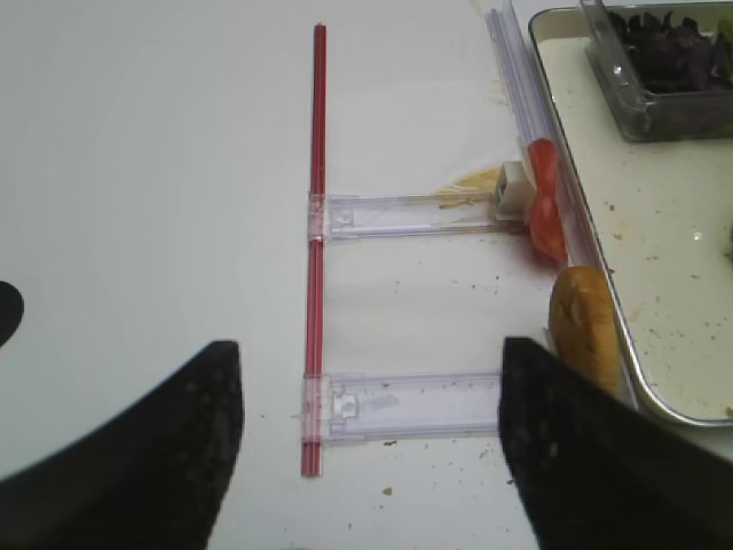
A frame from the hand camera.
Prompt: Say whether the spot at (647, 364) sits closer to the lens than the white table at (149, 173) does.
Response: Yes

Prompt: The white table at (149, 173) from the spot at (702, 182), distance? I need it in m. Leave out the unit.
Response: 0.399

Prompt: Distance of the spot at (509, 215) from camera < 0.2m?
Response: No

